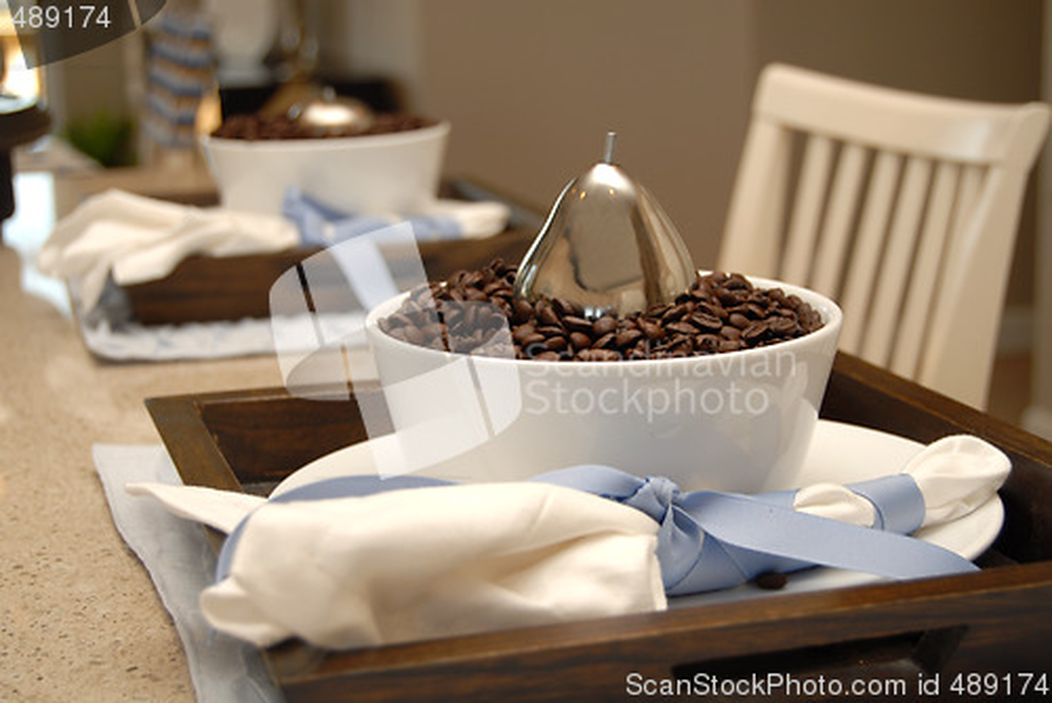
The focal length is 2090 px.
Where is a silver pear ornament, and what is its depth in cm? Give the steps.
Position in the image: (607, 247)
Edge pixels: (527, 253), (684, 245)
Size in the image = sqrt((684 - 527)**2 + (253 - 245)**2) = 157 px
Actual size ~ 5.9 cm
Depth = focal length * actual size / size in the image = 2090 * 5.9 / 157 = 78.5 cm
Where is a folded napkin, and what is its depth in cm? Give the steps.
Position in the image: (550, 544)
Edge pixels: (221, 569), (998, 487)
Size in the image = sqrt((998 - 221)**2 + (569 - 487)**2) = 781 px
Actual size ~ 25.1 cm
Depth = focal length * actual size / size in the image = 2090 * 25.1 / 781 = 67.2 cm
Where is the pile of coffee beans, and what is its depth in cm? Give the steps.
Position in the image: (598, 337)
Edge pixels: (383, 320), (821, 320)
Size in the image = 821 - 383 = 438 px
Actual size ~ 15.9 cm
Depth = focal length * actual size / size in the image = 2090 * 15.9 / 438 = 75.9 cm
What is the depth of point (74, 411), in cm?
102.8
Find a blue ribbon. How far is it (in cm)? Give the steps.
Position in the image: (716, 529)
Edge pixels: (249, 516), (975, 567)
Size in the image = sqrt((975 - 249)**2 + (567 - 516)**2) = 728 px
Actual size ~ 24.5 cm
Depth = focal length * actual size / size in the image = 2090 * 24.5 / 728 = 70.3 cm
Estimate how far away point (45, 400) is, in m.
1.05
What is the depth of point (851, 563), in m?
0.70
